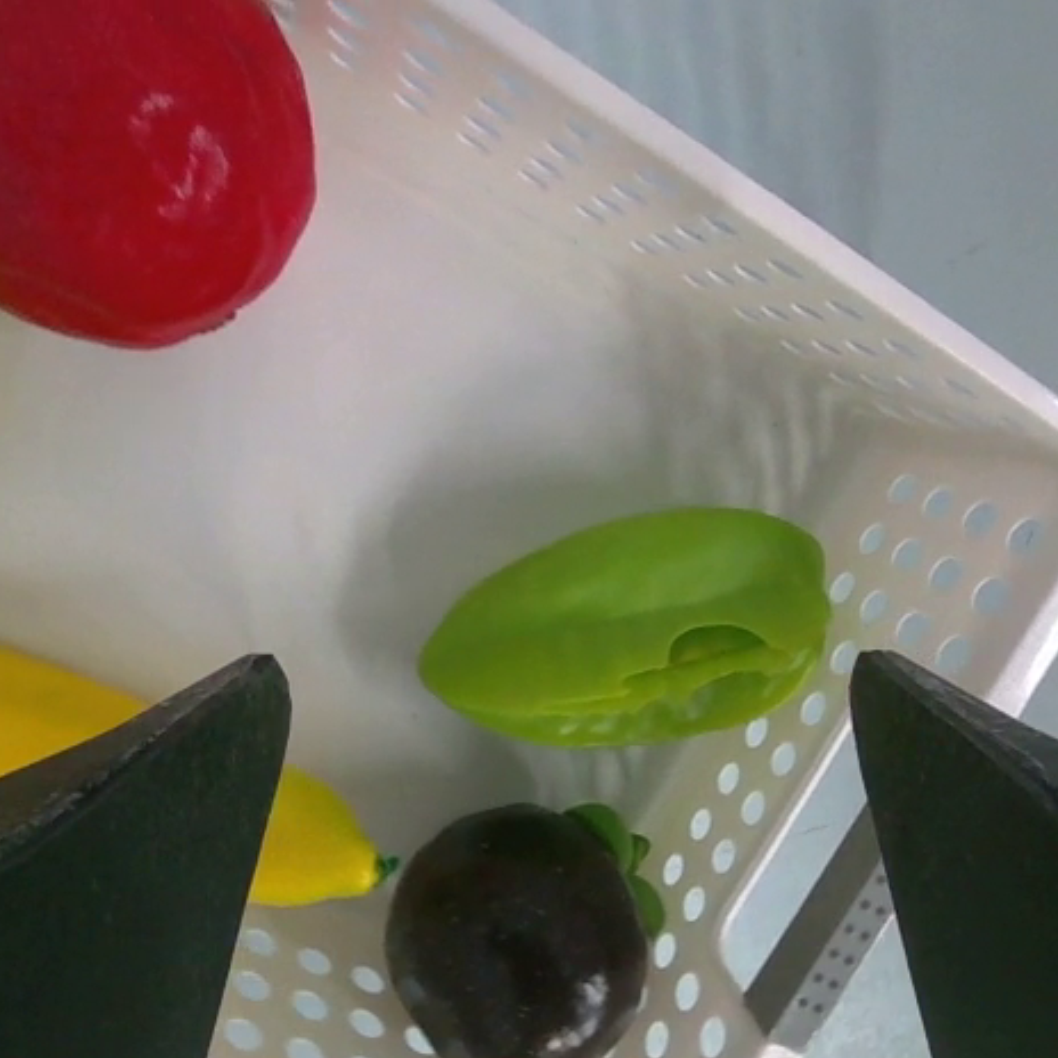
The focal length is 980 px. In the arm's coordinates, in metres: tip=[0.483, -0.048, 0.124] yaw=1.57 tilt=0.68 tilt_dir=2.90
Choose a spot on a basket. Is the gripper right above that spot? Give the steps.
Basket: pixel (559, 340)
Where the gripper would land: (488, 531)
Gap right in the picture ≈ 0.019 m
Gap up in the picture ≈ 0.048 m
Picture right, in the arm's axes = (cos(yaw), sin(yaw)) = (cos(1.57), sin(1.57)) = (0.001, 1.000)
Picture up, in the arm's axes = (-sin(yaw), cos(yaw)) = (-1.000, 0.001)
Move = gap right × picture right + gap up × picture up = 0.019 × (0.001, 1.000) + 0.048 × (-1.000, 0.001) = (-0.048, 0.019) m
Goal = tip + move = (0.483, -0.048) + (-0.048, 0.019) = (0.435, -0.029) m
Distance to move = √((-0.048)² + 0.019²) = 0.052 m
Lined up (within 0.02 m)? 0.052 ≥ 0.02, so no
